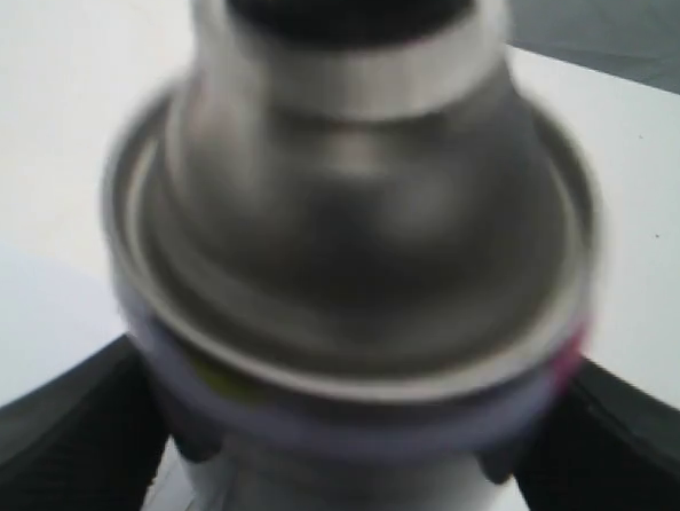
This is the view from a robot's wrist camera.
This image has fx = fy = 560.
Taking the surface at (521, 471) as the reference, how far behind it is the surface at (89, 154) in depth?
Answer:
Around 17 cm.
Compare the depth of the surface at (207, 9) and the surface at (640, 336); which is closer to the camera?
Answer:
The surface at (640, 336).
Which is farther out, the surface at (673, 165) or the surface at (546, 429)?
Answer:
The surface at (673, 165).
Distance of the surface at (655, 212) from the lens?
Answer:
Around 26 cm.
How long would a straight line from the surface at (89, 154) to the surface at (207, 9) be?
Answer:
Around 16 cm.
